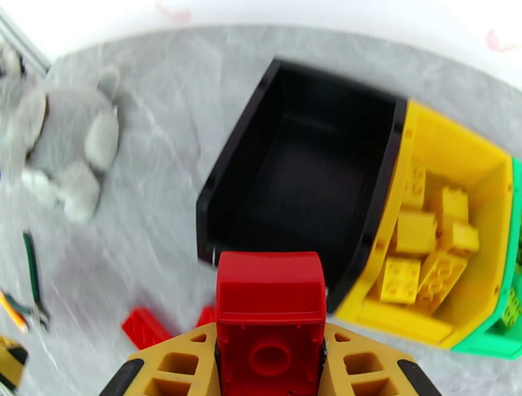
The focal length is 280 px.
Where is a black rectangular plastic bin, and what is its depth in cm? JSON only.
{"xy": [299, 178], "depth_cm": 26.2}
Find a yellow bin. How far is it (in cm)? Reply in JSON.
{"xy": [459, 158], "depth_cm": 20.6}
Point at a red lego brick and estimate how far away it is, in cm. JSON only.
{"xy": [142, 327], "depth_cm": 21.8}
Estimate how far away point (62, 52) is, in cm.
39.3
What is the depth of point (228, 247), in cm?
21.1
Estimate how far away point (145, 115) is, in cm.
30.9
